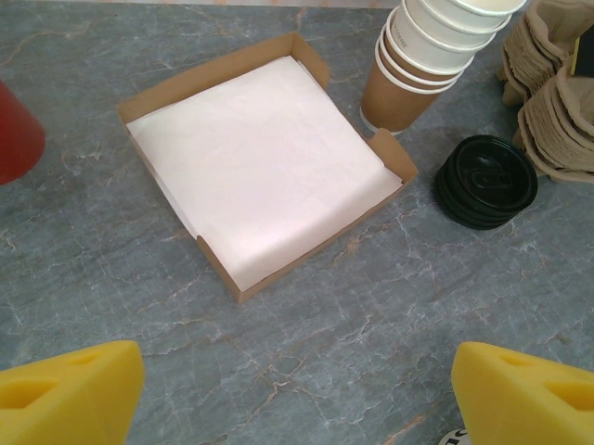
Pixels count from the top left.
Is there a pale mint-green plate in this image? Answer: No.
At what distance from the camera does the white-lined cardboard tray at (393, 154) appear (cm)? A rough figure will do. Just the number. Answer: 37
